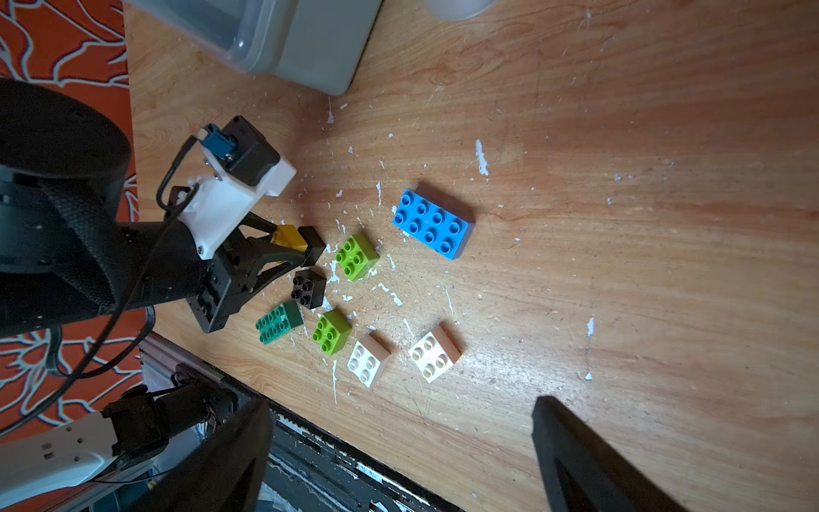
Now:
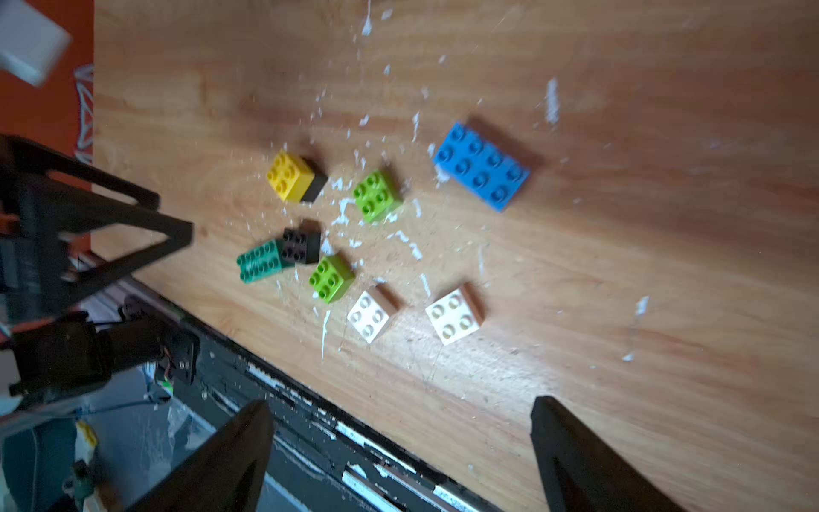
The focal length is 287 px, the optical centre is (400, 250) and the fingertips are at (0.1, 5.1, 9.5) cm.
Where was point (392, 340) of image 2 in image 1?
[389, 381]
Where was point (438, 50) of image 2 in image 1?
[386, 128]
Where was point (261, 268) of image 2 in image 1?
[275, 329]
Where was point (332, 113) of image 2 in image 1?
[314, 190]
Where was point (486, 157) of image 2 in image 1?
[432, 215]
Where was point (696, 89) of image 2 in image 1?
[594, 132]
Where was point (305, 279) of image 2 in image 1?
[311, 335]
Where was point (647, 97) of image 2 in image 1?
[556, 143]
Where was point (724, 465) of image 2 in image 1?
[697, 473]
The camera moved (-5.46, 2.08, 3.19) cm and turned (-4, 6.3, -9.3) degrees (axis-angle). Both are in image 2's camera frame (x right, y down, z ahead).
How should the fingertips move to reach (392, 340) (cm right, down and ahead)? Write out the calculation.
In image 1: (389, 381)
Lens distortion: small
Corrected for the turn = (389, 381) rotated by (4, -6.3, 9.3) degrees = (339, 353)
Parallax in x = 339 - 392 = -53 px
Pixels from centre = 339 - 400 = -61 px
Depth = (focal length * move right - pixels from centre * move ahead) / parallax = (287 * (-5.46) - (-61) * 3.19) / (-53) = (-1567.02 - (-194.59)) / (-53) = -1372.43 / (-53) = 25.9 cm
Right of the camera ~ -0.8 cm
Down from the camera ~ 7.7 cm
From the fingertips = (right, down, depth) - fingertips = (-0.8, 7.7, 25.9) - (0.1, 5.1, 9.5) = (-0.9, 2.6, 16.4) cm
Between the fingers? no
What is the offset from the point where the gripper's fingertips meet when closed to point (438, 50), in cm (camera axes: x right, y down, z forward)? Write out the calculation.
In image 1: (386, 128)
Lens distortion: small
Corrected for the turn = (386, 128) rotated by (4, -6.3, 9.3) degrees = (376, 99)
Parallax in x = 376 - 438 = -62 px
Pixels from centre = 376 - 400 = -24 px
Depth = (focal length * move right - pixels from centre * move ahead) / parallax = (287 * (-5.46) - (-24) * 3.19) / (-62) = (-1567.02 - (-76.56)) / (-62) = -1490.46 / (-62) = 24.0 cm
Right of the camera ~ 3.1 cm
Down from the camera ~ -15.6 cm
From the fingertips = (right, down, depth) - fingertips = (3.1, -15.6, 24.0) - (0.1, 5.1, 9.5) = (3.0, -20.7, 14.5) cm
Between the fingers? no
